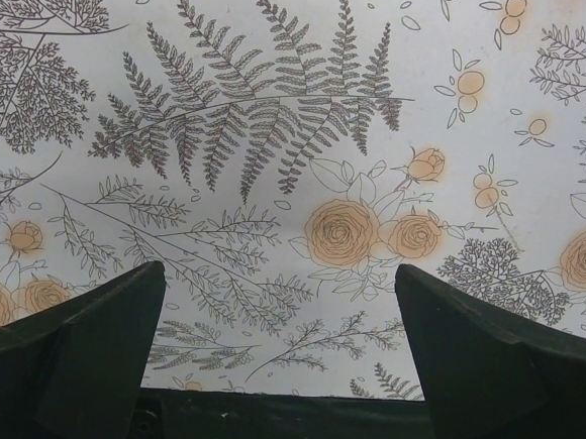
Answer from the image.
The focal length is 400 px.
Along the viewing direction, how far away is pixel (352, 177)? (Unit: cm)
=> Roughly 20.8 cm.
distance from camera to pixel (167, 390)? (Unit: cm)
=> 25.2 cm from the camera.
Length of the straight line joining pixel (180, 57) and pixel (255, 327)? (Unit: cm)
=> About 15.3 cm.
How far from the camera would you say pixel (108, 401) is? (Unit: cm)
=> Pixel (108, 401) sits about 10.2 cm away.
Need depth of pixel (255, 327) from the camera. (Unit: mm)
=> Estimated at 236 mm.
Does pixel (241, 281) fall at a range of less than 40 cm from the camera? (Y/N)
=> Y
